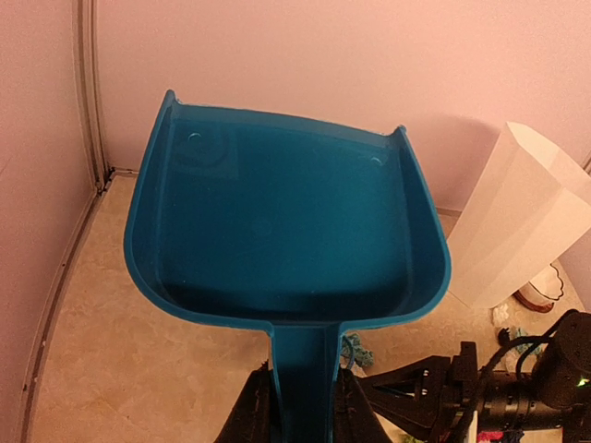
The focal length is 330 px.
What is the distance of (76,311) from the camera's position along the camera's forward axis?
359 mm

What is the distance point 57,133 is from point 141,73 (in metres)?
0.166

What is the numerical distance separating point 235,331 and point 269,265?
0.321m

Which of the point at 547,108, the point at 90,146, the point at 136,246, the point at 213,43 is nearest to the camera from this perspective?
the point at 136,246

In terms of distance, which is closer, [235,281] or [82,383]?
[235,281]

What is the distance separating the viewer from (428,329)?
47.2cm

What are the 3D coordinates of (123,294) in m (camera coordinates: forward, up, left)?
(0.397, -0.100, 0.237)

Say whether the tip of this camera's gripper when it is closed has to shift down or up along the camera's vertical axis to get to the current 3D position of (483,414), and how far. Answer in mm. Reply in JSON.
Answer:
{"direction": "down", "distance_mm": 108}

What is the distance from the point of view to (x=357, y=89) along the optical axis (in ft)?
1.673

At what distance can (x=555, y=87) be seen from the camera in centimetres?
50.1

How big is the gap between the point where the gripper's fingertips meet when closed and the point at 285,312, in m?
0.026

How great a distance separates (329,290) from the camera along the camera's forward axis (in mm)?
118

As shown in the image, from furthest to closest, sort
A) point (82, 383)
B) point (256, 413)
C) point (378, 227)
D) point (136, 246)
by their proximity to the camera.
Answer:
1. point (82, 383)
2. point (378, 227)
3. point (136, 246)
4. point (256, 413)

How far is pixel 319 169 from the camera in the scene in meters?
0.143

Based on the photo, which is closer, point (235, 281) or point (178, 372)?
point (235, 281)

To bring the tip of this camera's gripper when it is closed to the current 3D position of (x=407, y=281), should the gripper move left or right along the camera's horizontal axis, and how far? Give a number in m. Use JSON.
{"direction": "right", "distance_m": 0.044}

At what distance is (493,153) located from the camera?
0.434 m

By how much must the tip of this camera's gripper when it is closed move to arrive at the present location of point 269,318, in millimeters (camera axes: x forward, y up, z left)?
(13, 18, 10)

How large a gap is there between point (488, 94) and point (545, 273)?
425 mm

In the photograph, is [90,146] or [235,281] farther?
[90,146]

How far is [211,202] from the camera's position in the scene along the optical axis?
0.125 m

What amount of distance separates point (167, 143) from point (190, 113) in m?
0.021

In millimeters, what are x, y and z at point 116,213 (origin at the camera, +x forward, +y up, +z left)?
(491, 14, 300)

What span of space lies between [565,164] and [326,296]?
0.590 m

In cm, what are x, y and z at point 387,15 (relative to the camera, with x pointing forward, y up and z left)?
(41.9, 31.8, -14.0)

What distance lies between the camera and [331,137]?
0.504ft

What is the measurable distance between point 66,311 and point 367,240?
421mm
